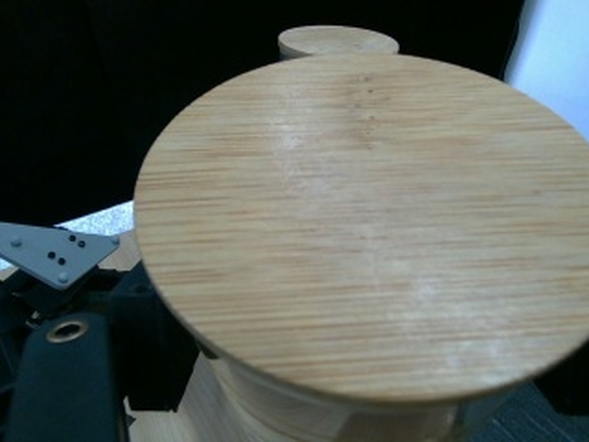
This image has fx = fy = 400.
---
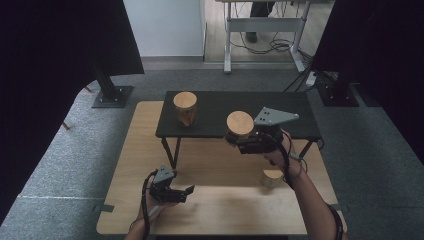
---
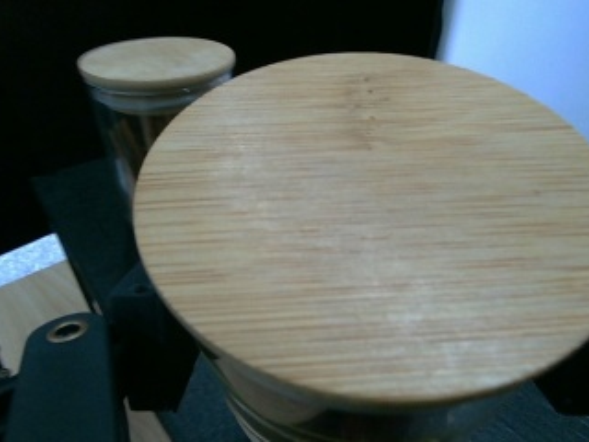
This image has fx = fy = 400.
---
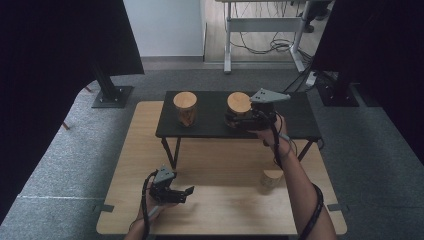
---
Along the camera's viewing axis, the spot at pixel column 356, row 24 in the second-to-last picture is 1.446 m out.
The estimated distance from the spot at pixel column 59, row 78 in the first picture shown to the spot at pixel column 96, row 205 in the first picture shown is 0.409 m.
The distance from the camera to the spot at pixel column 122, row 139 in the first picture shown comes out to 1.231 m.
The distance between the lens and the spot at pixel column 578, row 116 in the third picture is 1.399 m.
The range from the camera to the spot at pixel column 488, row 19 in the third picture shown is 1.432 m.
